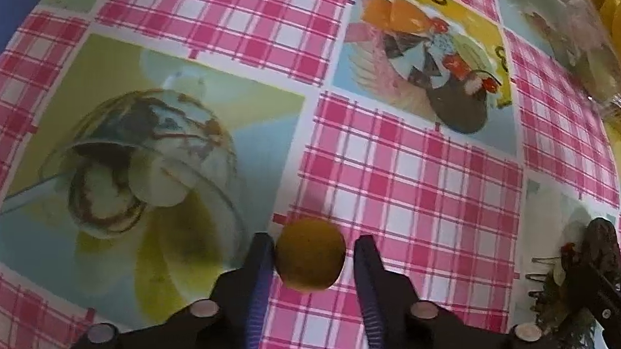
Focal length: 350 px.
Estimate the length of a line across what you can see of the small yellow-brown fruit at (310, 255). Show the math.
Physical span ≈ 2.7 cm
Opposite edges: (310, 216), (310, 292)
Span in the image = 292 - 216 = 76 px
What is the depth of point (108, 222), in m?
0.115
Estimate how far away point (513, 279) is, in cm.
14.9
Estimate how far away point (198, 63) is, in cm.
14.8
